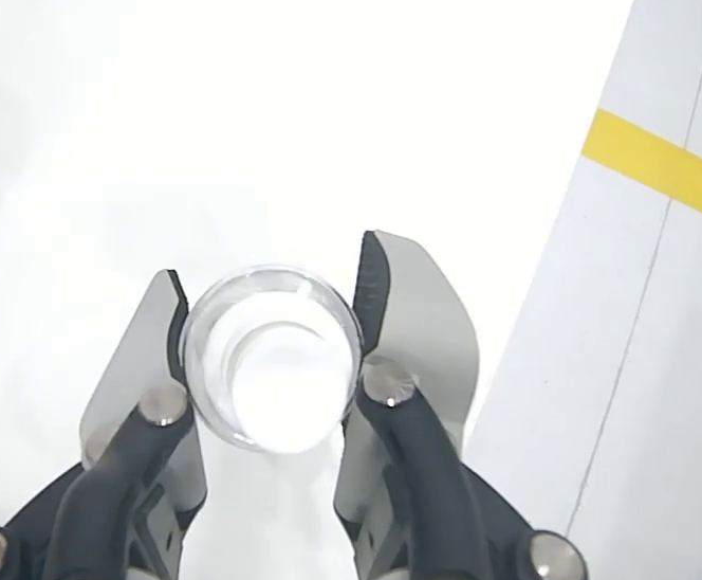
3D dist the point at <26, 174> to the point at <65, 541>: 184 mm
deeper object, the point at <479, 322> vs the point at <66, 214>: the point at <479, 322>
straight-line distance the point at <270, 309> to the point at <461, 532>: 47 mm
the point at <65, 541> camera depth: 65 mm
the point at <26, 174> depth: 197 mm
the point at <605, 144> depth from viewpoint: 915 mm
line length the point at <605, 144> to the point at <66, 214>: 933 mm
